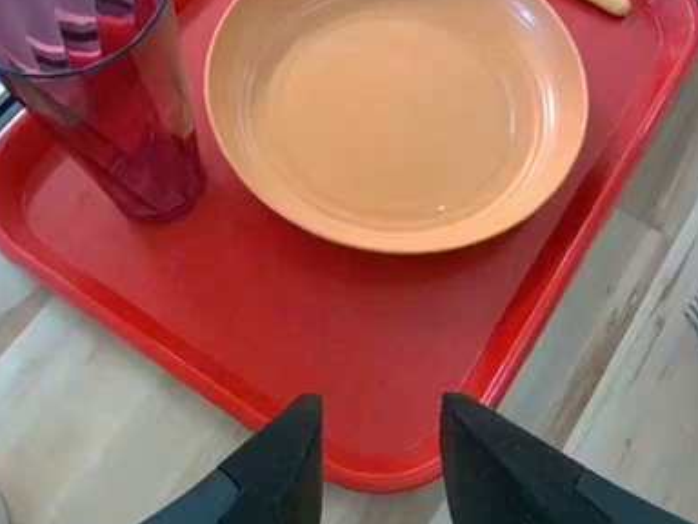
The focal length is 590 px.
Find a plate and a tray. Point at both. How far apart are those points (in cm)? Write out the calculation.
Plate: pixel (397, 102), depth ~ 41.3 cm
Tray: pixel (271, 313), depth ~ 36.6 cm
Difference across the image ~ 17.0 cm
Depth difference = 41.3 - 36.6 = 4.7 cm
Straight-line distance = sqrt(difference across the image**2 + depth difference**2) = sqrt(17.0**2 + 4.7**2) = 17.6 cm
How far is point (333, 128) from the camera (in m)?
0.405
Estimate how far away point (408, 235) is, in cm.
36.7
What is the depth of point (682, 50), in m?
0.418
